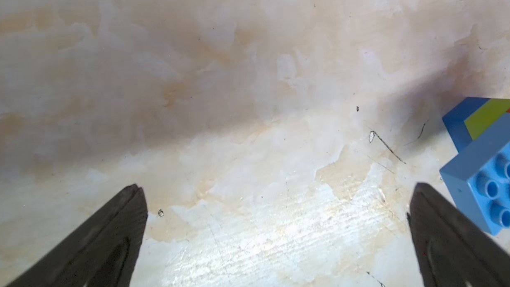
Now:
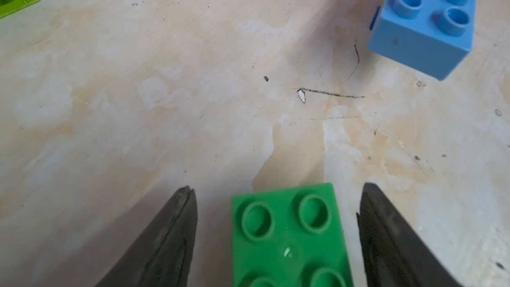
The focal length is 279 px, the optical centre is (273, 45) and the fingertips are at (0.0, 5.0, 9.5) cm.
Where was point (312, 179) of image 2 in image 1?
[347, 191]
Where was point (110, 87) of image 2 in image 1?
[261, 44]
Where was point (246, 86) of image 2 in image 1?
[343, 105]
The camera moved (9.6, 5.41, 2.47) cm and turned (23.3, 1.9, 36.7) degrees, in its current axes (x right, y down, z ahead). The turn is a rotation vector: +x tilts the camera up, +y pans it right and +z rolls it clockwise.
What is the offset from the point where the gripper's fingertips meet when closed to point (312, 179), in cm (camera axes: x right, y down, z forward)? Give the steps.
In image 1: (347, 191)
Lens distortion: small
Without the rotation = (347, 191) rotated by (-23.3, -1.9, -36.7) degrees = (495, 264)
Disparity in x = 495 - 312 = 183 px
Pixels from centre = 495 - 273 = 222 px
Depth = (focal length * move right - pixels from centre * move ahead) / disparity = (279 * 9.6 - 222 * 2.47) / 183 = (2678.4 - 548.34) / 183 = 2130.06 / 183 = 11.6 cm
Right of the camera ≈ 1.6 cm
Down from the camera ≈ 5.2 cm
Offset = (right, down, depth) - fingertips = (1.6, 5.2, 11.6) - (0.0, 5.0, 9.5) = (1.6, 0.2, 2.1) cm
Would closing now pinch that exact spot? no
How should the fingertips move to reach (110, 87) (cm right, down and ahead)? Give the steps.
In image 1: (261, 44)
Lens distortion: small
Without the rotation = (261, 44) rotated by (-23.3, -1.9, -36.7) degrees = (290, 167)
Disparity in x = 290 - 110 = 180 px
Pixels from centre = 290 - 273 = 17 px
Depth = (focal length * move right - pixels from centre * move ahead) / disparity = (279 * 9.6 - 17 * 2.47) / 180 = (2678.4 - 41.99) / 180 = 2636.41 / 180 = 14.6 cm
Right of the camera = (x - centre x) * depth / focal length = (110 - 273) * 14.6 / 279 = -8.5 cm
Down from the camera = (y - centre y) * depth / focal length = (87 - 45) * 14.6 / 279 = 2.2 cm
Offset = (right, down, depth) - fingertips = (-8.5, 2.2, 14.6) - (0.0, 5.0, 9.5) = (-8.5, -2.8, 5.1) cm
Would closing now pinch that exact spot? no
